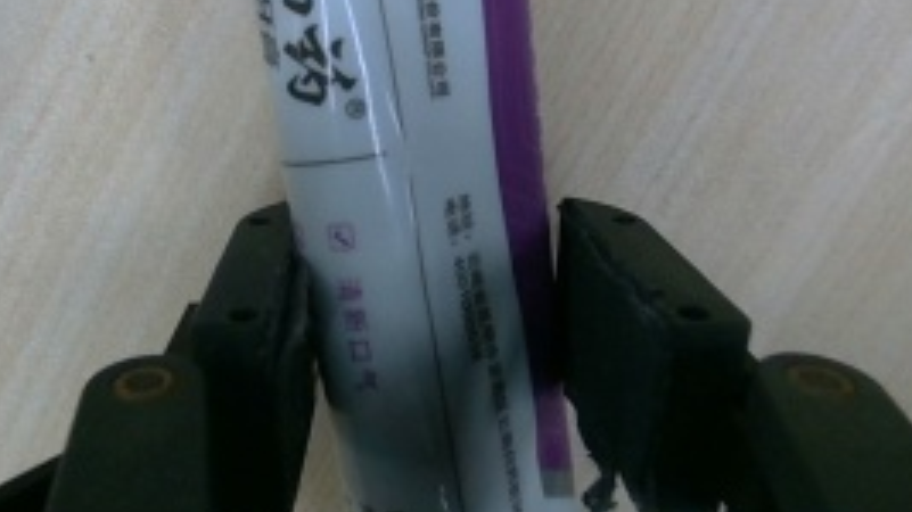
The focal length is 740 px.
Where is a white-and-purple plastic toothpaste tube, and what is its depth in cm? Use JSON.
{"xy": [415, 189], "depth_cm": 6.7}
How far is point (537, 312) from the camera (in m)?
0.08
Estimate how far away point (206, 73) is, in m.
0.10
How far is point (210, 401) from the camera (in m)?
0.07
